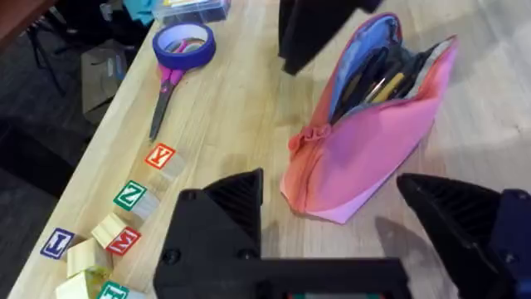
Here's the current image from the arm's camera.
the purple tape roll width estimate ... 91 millimetres
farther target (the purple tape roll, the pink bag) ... the purple tape roll
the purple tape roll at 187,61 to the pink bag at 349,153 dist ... 308 millimetres
